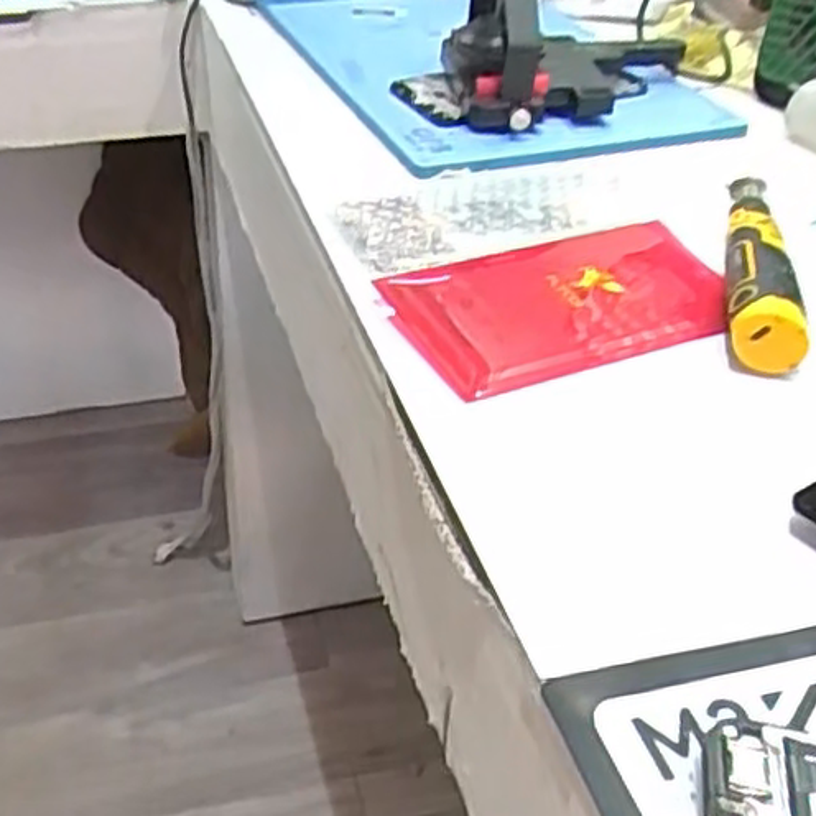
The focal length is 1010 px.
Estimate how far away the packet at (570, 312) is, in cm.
46.0
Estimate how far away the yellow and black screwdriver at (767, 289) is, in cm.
47.0
